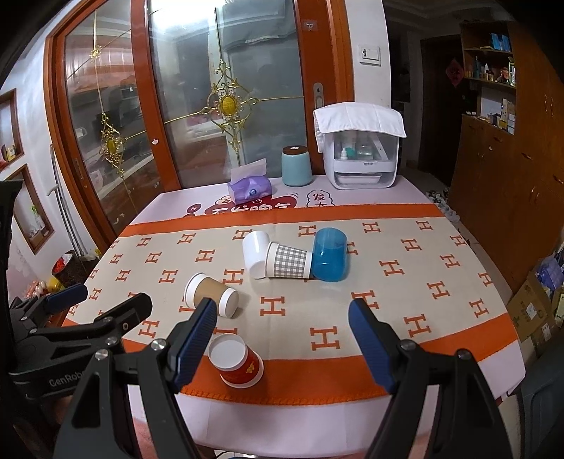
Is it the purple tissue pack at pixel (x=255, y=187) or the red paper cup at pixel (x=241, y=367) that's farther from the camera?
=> purple tissue pack
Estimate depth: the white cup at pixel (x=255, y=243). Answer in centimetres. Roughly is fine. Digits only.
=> 45
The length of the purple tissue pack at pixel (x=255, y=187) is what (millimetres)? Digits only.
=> 144
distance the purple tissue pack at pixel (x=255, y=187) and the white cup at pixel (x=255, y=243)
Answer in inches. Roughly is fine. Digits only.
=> 12
